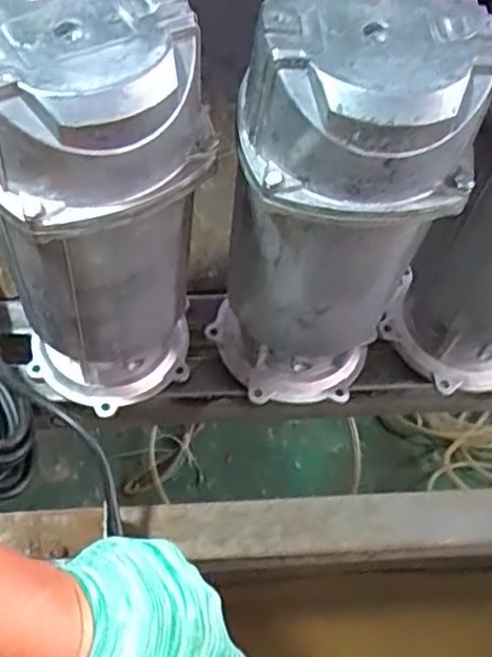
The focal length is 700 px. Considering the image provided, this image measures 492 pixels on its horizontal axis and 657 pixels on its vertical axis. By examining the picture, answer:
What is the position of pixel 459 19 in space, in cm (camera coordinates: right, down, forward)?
(10.8, -15.7, 36.6)

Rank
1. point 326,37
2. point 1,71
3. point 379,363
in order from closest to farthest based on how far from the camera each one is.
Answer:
point 1,71, point 326,37, point 379,363

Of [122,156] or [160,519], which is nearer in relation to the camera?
[122,156]

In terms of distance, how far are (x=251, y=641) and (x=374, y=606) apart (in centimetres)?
12.2

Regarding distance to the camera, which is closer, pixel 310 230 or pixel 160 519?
pixel 310 230

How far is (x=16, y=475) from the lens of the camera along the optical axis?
0.49 m

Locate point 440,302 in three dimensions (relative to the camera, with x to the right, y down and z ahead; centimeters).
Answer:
(14.6, -2.0, 53.8)

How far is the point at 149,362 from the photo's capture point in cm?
54.7

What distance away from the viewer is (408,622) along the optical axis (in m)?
0.66

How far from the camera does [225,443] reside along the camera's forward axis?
4.587ft

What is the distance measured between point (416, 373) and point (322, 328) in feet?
0.54

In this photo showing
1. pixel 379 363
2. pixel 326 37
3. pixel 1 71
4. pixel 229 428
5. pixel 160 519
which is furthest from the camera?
pixel 229 428

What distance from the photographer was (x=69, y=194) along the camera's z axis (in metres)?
0.35

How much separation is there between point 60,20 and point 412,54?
0.17m

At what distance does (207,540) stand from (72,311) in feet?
0.63

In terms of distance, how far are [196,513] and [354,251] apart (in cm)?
22.8

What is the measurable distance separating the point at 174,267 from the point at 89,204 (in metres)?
0.10

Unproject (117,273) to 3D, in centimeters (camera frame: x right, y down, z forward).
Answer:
(-7.6, -3.2, 41.1)

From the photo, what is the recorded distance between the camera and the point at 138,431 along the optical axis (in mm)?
1346

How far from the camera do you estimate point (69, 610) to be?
36.9cm

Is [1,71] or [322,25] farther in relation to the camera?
[322,25]

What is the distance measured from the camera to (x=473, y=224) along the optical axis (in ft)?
1.54

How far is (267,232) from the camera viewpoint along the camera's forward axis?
426 millimetres
